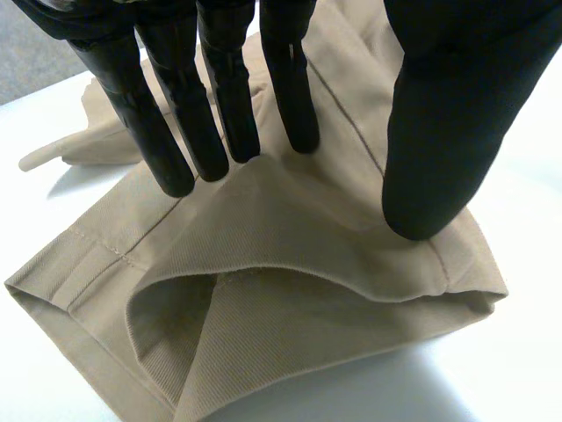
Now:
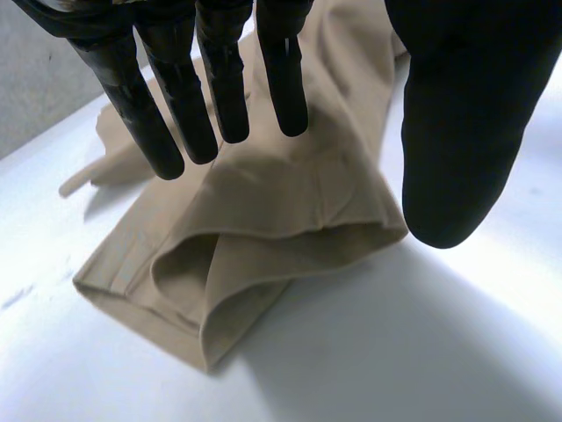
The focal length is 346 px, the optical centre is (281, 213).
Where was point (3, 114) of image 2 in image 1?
out of view
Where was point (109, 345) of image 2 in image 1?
[36, 366]
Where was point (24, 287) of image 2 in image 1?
out of view
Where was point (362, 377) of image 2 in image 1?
out of view
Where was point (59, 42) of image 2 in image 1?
hidden
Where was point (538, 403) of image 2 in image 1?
out of view
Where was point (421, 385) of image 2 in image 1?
out of view
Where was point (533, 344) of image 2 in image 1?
out of view
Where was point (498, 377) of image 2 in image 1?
out of view
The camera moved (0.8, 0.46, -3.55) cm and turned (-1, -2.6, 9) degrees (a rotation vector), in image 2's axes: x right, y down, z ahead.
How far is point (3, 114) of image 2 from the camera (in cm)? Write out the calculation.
Match in image 1: out of view, so can't triangulate
Estimated depth ≈ 66.2 cm
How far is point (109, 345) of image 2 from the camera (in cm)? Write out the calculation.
Match in image 1: (36, 366)
Lens distortion: small
With the camera's turn undone = (36, 366) rotated by (1, 2.6, -9) degrees = (86, 388)
Shift in y = 388 − 345 = 43 px
Pixels from centre = 388 − 213 = 175 px
Depth = (focal length × move down − pixels from centre × move ahead) ÷ shift = (346 × 0.46 − 175 × (-3.55)) ÷ 43 = (159.16 − (-621.25)) ÷ 43 = 780.41 ÷ 43 = 18.1 cm
